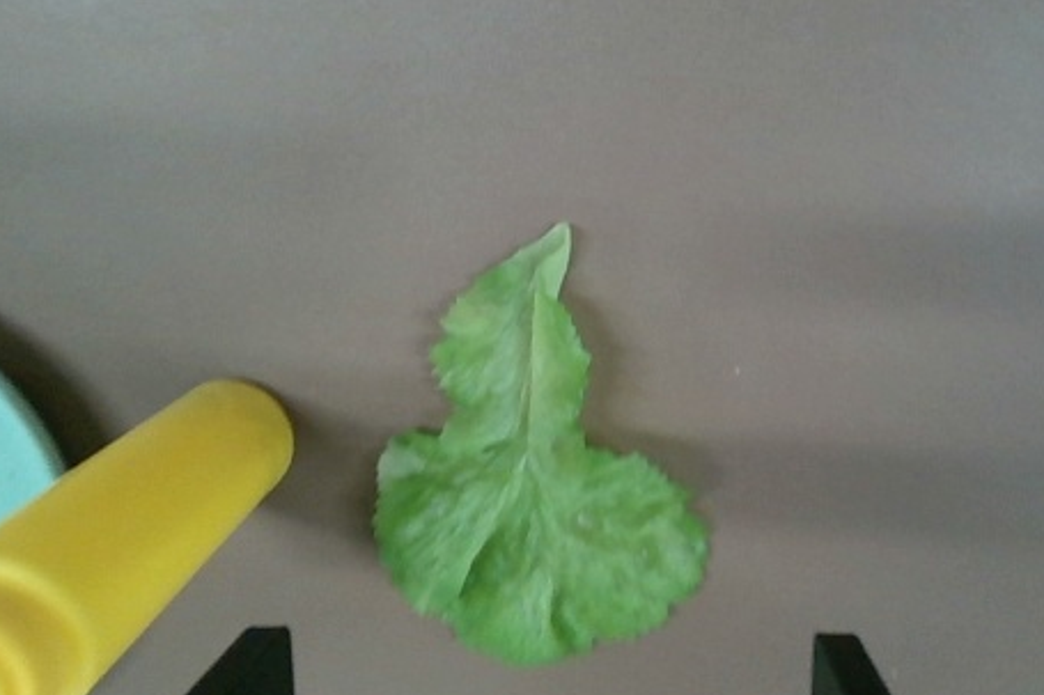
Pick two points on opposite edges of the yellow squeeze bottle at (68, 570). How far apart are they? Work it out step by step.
Actual size ≈ 4.5 cm
Endpoints: (25, 507), (124, 651)
Size in the image = sqrt((124 - 25)^2 + (651 - 507)^2) = 175 px
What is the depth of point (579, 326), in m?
0.324
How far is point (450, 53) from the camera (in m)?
0.301
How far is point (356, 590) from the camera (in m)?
0.357
